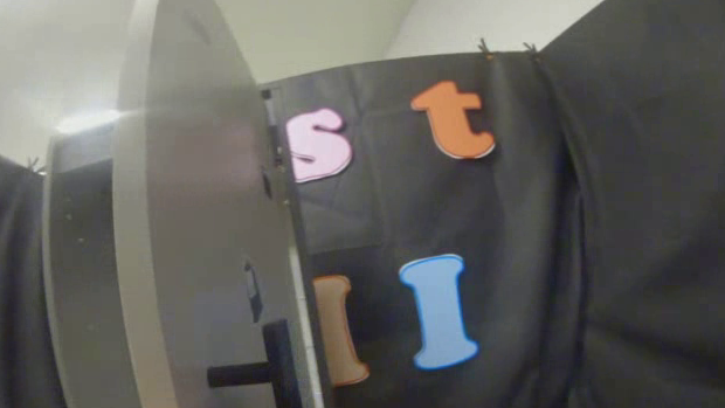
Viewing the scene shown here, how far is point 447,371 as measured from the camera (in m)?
0.837

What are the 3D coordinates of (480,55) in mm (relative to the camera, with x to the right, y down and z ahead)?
(357, -531, 1043)

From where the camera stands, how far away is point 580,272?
83.5cm

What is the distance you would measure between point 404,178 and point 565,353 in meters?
0.650

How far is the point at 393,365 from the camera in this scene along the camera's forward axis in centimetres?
85.0

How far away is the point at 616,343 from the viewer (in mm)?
704

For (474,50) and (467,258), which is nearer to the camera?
(467,258)

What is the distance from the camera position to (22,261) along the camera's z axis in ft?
2.715

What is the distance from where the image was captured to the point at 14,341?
682 millimetres

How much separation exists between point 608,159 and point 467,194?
0.380m

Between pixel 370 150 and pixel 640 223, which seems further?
pixel 370 150

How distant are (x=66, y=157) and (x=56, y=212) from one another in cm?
10.8

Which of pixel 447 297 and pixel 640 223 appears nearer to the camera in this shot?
pixel 640 223

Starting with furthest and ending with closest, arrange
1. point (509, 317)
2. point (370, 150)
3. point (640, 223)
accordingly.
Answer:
point (370, 150), point (509, 317), point (640, 223)

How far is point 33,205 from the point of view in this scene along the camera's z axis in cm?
94.2

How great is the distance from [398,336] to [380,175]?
0.458 meters

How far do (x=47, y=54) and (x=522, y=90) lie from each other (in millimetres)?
2407

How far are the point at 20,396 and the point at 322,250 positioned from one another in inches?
39.69

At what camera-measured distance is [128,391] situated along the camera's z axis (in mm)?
491

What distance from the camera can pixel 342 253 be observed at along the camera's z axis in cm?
93.5

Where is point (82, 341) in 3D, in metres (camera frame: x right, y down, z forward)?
(-0.416, 0.212, 0.422)

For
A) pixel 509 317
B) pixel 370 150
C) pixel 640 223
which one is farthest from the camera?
pixel 370 150

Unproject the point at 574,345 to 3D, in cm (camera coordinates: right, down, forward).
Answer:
(55.2, 36.5, 80.1)
